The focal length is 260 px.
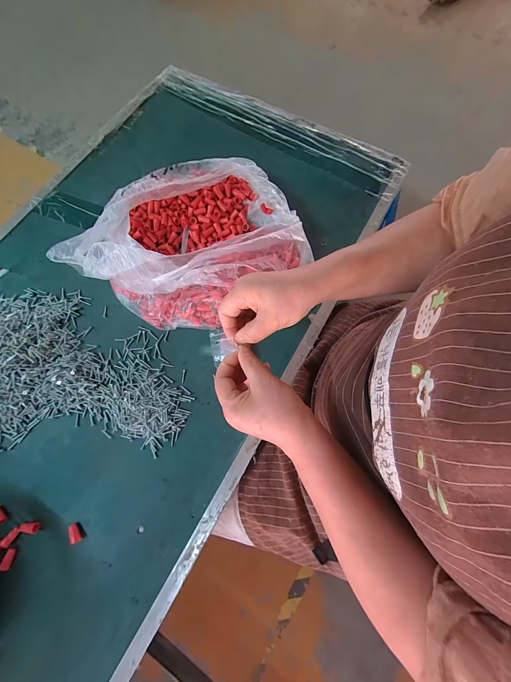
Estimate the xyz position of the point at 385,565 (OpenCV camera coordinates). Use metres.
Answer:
(0.108, 0.186, 0.220)

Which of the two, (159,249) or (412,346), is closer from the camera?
(412,346)

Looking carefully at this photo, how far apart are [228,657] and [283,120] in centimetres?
151.2

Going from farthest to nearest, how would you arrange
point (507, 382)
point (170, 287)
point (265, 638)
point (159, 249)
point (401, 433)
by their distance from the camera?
point (265, 638) → point (159, 249) → point (170, 287) → point (401, 433) → point (507, 382)

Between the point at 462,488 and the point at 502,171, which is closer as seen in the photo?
the point at 462,488

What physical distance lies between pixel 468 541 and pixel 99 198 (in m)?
0.69

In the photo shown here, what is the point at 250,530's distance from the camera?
0.39 metres

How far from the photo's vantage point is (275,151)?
1.819 ft

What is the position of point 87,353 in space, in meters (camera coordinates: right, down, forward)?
(-0.270, 0.019, 0.425)

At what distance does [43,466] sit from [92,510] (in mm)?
100

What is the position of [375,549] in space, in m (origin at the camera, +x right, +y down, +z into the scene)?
(0.102, 0.176, 0.224)

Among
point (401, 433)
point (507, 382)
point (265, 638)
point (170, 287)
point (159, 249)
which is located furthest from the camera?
point (265, 638)

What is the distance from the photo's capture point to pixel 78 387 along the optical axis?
399 mm

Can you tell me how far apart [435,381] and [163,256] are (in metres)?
0.37

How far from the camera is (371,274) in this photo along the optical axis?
0.28 metres

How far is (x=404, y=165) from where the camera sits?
54.5 centimetres

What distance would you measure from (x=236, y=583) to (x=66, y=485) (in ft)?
3.01

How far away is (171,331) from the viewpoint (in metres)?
0.44

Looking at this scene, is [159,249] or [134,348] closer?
[134,348]

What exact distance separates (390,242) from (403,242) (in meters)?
0.01

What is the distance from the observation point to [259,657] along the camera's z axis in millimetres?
870

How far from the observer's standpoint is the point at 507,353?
0.483 ft

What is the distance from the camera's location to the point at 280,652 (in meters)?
0.89
